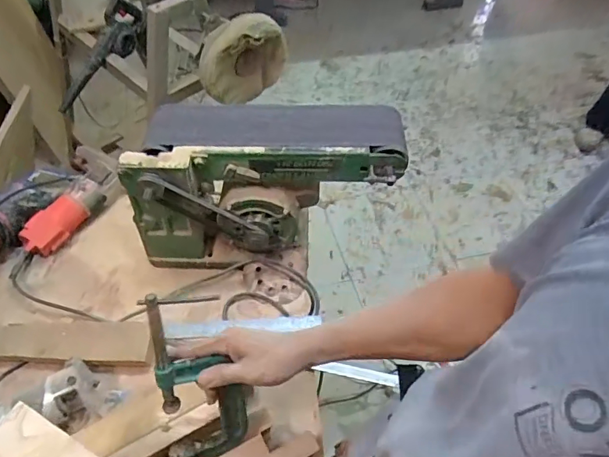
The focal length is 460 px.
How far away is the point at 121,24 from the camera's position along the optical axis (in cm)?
137.2

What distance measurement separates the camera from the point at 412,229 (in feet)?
6.145

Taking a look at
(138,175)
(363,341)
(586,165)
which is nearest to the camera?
(363,341)

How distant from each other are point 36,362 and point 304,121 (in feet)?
1.909

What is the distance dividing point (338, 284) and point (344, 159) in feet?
3.324

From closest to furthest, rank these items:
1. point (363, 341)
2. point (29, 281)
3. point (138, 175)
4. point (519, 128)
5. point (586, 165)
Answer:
point (363, 341), point (138, 175), point (29, 281), point (586, 165), point (519, 128)

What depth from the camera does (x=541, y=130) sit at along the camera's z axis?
2.302 m

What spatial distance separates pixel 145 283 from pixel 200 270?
0.339 ft

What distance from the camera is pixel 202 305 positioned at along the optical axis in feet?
2.636

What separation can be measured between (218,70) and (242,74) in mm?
64

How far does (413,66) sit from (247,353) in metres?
2.376

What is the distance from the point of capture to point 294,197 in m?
0.759

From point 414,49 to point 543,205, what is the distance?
3.896 feet

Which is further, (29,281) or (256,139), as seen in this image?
(29,281)

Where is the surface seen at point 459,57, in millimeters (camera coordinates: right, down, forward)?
(805, -893, 2493)

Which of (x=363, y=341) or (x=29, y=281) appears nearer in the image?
(x=363, y=341)

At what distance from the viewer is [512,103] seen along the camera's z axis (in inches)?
90.90

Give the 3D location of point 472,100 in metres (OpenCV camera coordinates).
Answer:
(0.792, -0.609, 2.271)

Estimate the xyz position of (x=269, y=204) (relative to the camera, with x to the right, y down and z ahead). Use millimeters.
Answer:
(-59, -39, 740)

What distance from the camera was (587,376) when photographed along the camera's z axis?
23.3 cm

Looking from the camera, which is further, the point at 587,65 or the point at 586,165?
the point at 587,65

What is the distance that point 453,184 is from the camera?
1994mm

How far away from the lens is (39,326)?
74.3cm
